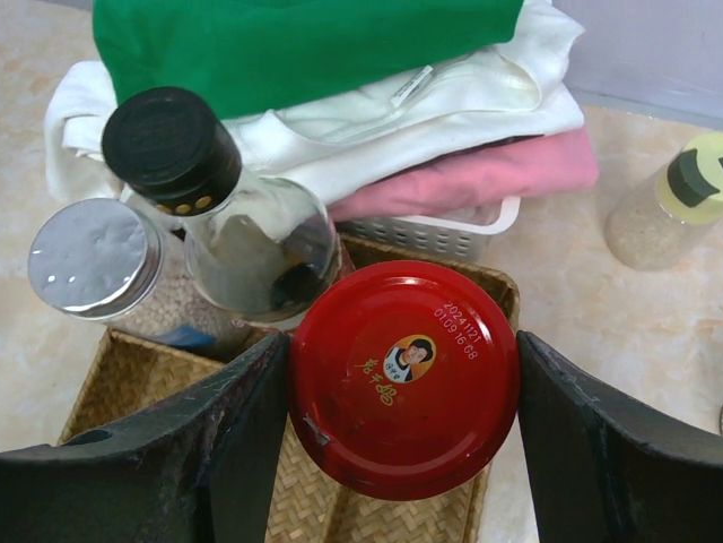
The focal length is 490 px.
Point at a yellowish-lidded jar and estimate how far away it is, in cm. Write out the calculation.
Position in the image: (663, 215)
Edges: (655, 172), (707, 230)
Apparent span = √((707 − 655)² + (230 − 172)²) = 78 px
Real span ≈ 4.9 cm
Distance = focal length × real span ÷ apparent span = 490 × 4.9 ÷ 78 = 30.8 cm
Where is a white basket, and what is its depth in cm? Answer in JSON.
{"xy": [447, 238], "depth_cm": 33.3}
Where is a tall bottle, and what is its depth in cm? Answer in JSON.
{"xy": [264, 259], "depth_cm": 18.7}
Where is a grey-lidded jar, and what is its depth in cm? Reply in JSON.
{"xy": [107, 272], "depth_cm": 22.3}
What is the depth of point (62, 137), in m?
0.32
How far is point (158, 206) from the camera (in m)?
0.14
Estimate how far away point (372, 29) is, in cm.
25.0
